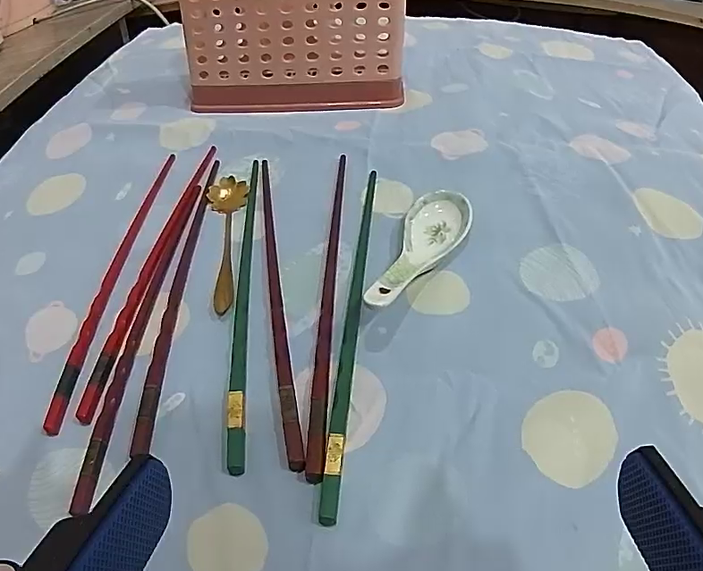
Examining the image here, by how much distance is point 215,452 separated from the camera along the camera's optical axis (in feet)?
0.76

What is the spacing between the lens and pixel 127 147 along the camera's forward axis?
0.42 m

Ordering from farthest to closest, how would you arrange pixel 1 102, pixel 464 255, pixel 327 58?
pixel 1 102, pixel 327 58, pixel 464 255

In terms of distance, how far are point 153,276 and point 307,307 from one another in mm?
99

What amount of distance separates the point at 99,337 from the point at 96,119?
275 mm

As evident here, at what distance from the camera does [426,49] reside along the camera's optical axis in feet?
1.79

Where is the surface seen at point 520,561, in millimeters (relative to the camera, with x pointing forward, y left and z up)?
(188, -64, -107)

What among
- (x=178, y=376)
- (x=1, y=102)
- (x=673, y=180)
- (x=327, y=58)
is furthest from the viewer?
(x=1, y=102)

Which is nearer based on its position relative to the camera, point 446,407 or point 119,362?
point 446,407

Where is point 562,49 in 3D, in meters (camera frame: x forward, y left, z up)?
(0.559, -0.235, 0.272)

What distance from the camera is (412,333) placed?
10.77 inches

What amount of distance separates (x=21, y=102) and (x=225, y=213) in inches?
14.47

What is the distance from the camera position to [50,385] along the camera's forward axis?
0.855 ft

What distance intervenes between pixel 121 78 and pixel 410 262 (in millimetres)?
422

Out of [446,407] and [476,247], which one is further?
[476,247]

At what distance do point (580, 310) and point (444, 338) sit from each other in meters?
0.08

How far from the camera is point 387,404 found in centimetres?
24.5

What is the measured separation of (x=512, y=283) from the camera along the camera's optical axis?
0.29 m

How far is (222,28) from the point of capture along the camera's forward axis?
41.3 centimetres

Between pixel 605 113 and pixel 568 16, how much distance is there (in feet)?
1.33

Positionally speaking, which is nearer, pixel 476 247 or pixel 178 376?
pixel 178 376

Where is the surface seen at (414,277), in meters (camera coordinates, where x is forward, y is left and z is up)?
(0.298, -0.034, 0.004)

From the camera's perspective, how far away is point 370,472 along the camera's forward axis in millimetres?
222
